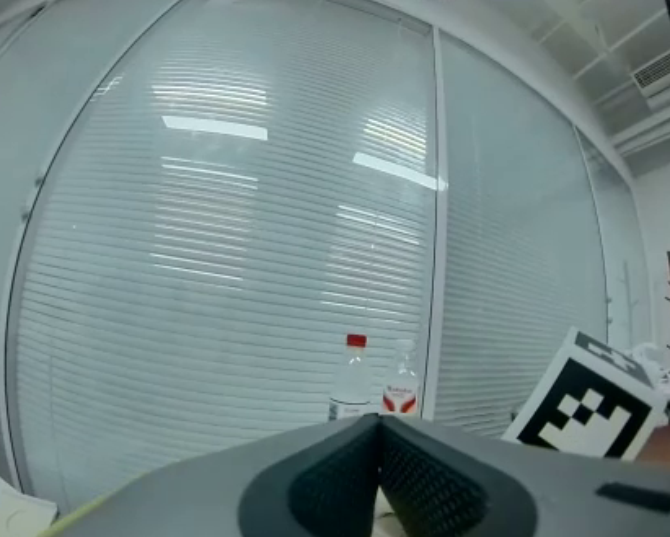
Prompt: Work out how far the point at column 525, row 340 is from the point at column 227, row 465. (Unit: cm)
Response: Around 87.3 cm, point to point.

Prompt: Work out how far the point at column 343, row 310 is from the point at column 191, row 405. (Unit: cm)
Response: Around 39.8 cm, point to point.

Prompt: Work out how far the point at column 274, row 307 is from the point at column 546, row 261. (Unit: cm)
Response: Around 94.1 cm, point to point.

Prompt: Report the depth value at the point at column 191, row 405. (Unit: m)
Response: The depth is 0.459 m.

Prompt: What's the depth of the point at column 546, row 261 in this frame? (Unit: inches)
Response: It's 28.2 in away.

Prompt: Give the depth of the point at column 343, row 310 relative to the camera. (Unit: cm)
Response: Its depth is about 55.3 cm.

